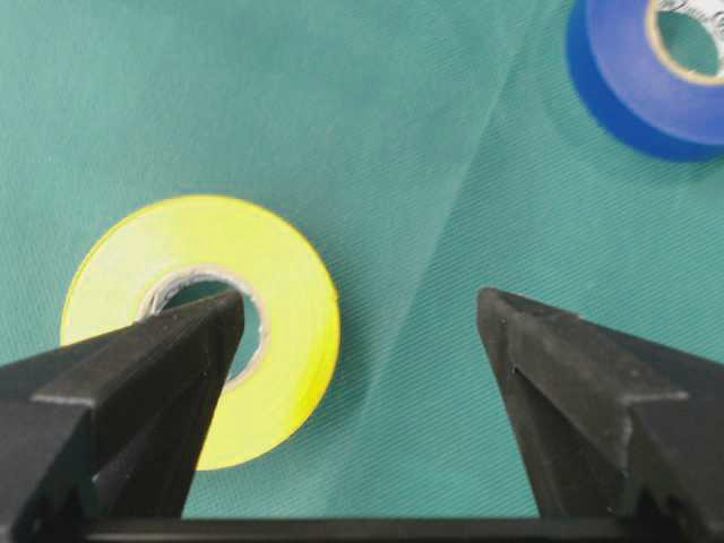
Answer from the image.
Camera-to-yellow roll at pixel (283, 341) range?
19.5 cm

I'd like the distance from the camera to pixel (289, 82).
22.8 cm

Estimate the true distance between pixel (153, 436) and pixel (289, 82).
13.6 cm

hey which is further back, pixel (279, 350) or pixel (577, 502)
pixel (279, 350)

